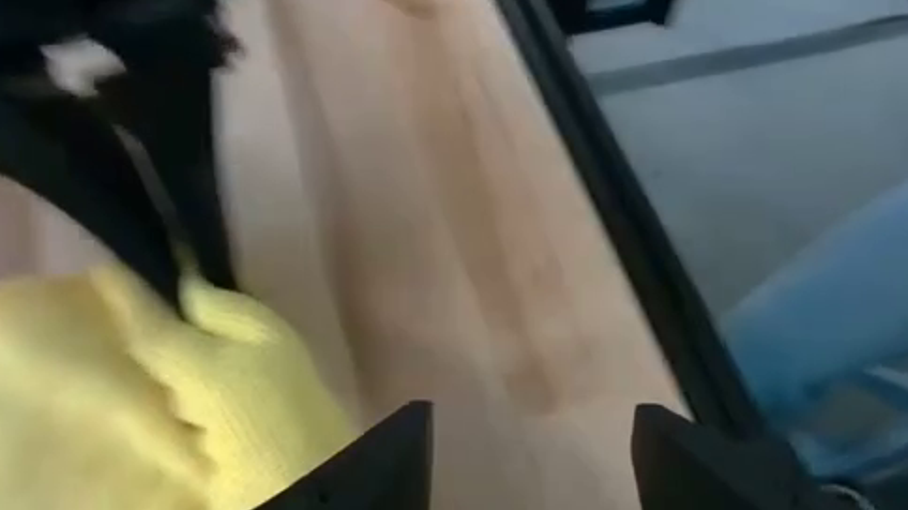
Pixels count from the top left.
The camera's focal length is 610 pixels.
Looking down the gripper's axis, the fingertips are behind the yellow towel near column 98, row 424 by 6 centimetres.
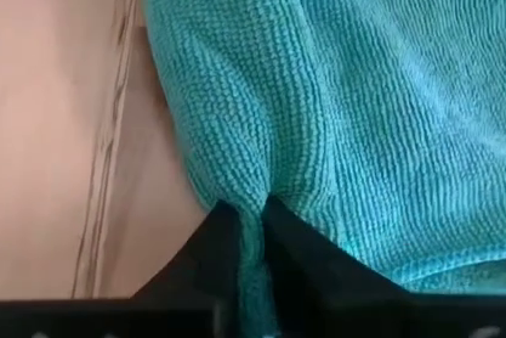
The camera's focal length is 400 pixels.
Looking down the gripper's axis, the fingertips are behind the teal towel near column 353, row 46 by 3 centimetres.
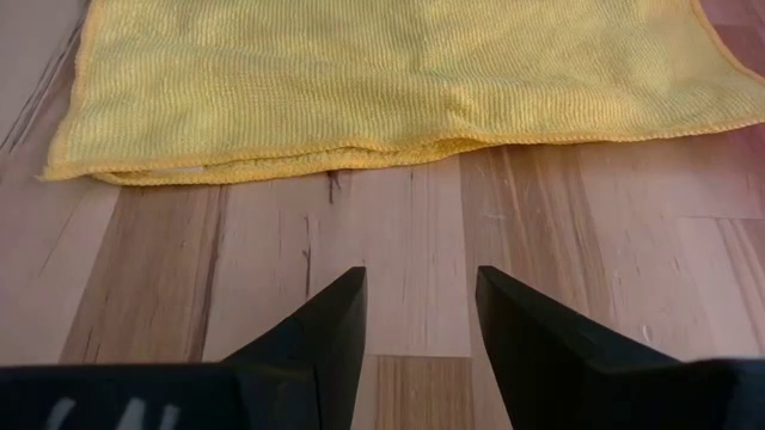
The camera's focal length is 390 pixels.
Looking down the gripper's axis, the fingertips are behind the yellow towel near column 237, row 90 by 8 centimetres.
